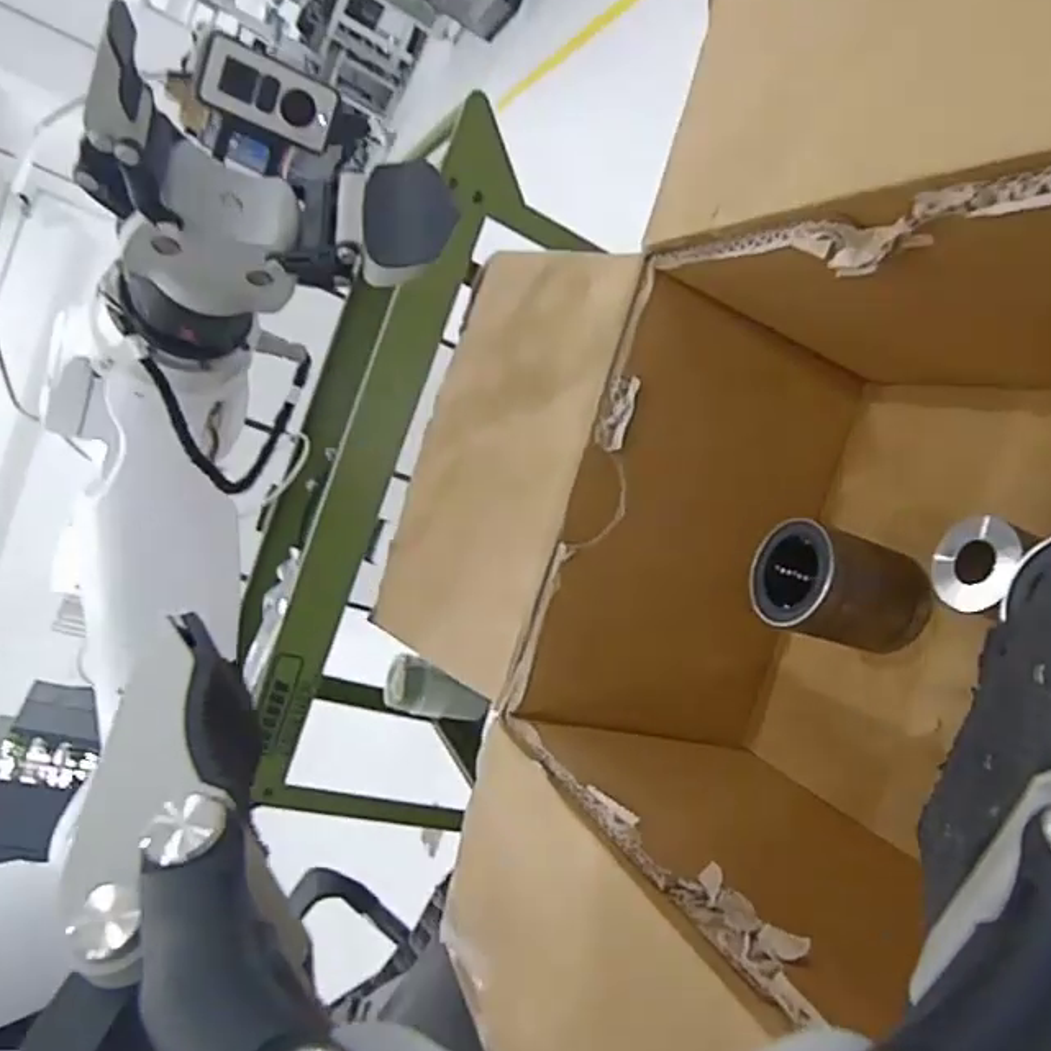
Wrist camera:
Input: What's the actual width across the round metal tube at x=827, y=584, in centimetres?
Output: The true width of the round metal tube at x=827, y=584 is 4.8 centimetres.
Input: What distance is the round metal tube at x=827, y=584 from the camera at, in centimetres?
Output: The depth of the round metal tube at x=827, y=584 is 33.1 centimetres.
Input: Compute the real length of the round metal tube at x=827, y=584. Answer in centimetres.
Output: The actual length of the round metal tube at x=827, y=584 is close to 8.6 centimetres.
